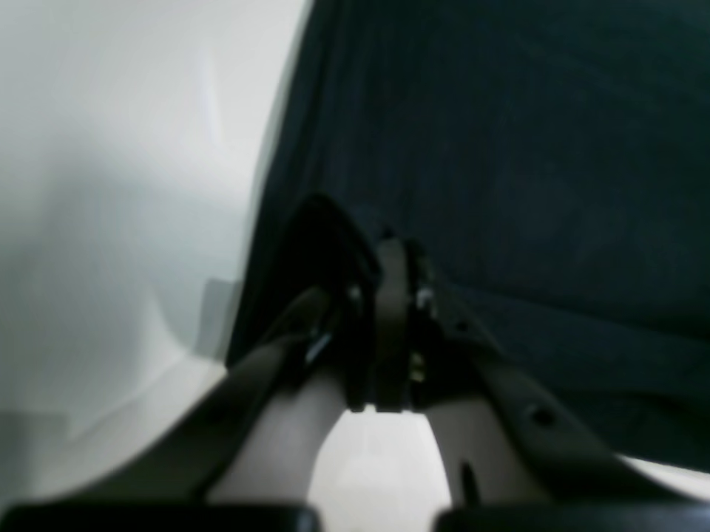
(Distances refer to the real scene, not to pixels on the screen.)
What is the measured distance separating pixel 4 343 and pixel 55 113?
8.5cm

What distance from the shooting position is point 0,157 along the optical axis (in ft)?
0.503

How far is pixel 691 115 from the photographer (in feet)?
0.792

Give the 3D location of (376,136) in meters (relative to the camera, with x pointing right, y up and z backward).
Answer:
(0.011, 0.064, -0.198)

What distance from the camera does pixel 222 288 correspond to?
155mm

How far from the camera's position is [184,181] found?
16.1 cm

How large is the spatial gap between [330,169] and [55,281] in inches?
4.46

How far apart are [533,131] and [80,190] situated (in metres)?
0.214

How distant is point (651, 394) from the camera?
0.666 feet

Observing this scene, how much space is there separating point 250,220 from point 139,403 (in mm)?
77

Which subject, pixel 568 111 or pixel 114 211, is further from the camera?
pixel 568 111

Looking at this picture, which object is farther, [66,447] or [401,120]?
[401,120]

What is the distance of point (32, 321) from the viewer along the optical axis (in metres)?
0.145

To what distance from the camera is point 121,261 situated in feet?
0.499

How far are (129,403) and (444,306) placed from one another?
12.0 cm

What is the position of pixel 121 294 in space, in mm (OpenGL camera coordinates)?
(-84, -10, -150)

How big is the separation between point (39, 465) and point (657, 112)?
35.0cm

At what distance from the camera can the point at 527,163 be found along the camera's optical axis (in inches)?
8.33

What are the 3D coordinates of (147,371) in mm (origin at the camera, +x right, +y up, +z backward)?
(-73, -38, -147)

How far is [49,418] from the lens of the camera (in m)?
0.141
